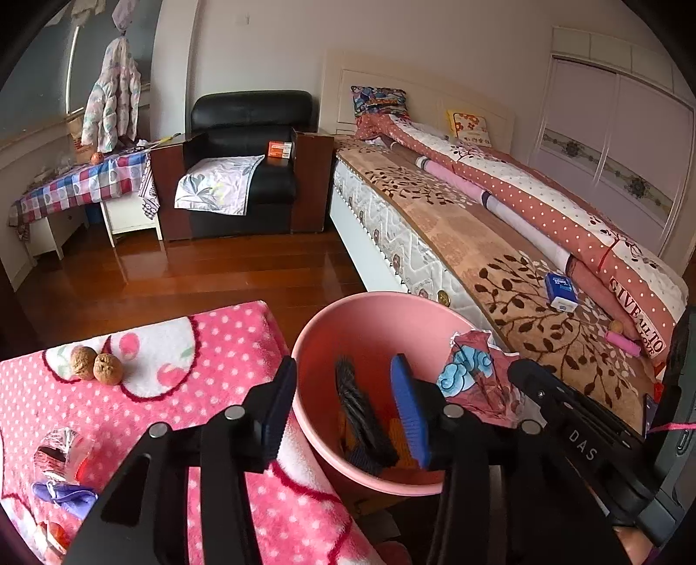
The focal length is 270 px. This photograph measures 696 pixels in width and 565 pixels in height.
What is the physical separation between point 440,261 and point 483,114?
2072 mm

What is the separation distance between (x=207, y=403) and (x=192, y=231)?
131.8cm

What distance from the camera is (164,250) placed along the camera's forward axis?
1210 millimetres

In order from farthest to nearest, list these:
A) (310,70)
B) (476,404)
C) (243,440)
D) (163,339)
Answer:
(310,70) > (163,339) > (476,404) > (243,440)

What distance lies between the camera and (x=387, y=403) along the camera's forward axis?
416 mm

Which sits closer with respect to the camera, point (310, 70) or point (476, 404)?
point (476, 404)

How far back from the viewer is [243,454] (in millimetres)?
63

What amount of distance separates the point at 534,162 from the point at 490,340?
3113 millimetres

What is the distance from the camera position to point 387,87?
144.0 centimetres

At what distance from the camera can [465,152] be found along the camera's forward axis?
788 millimetres

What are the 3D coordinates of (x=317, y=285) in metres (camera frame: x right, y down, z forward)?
(-0.125, -0.042, 1.159)

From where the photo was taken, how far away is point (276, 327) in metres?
0.302

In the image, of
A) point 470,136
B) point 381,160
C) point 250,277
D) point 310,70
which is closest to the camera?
point 381,160

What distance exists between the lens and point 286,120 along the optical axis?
4.657ft

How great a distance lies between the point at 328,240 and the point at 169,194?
898 mm

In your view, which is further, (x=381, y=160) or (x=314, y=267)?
(x=314, y=267)

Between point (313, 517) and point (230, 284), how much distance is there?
1.088 meters

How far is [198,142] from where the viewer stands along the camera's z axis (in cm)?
114.0

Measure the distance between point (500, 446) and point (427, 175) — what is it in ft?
3.360

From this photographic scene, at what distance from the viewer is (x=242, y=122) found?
134.8cm

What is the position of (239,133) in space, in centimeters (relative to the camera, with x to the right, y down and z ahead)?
(-65.7, -99.7, 134.0)

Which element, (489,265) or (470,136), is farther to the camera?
(470,136)

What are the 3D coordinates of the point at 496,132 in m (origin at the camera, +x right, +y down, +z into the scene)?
(1.345, -1.460, 1.802)
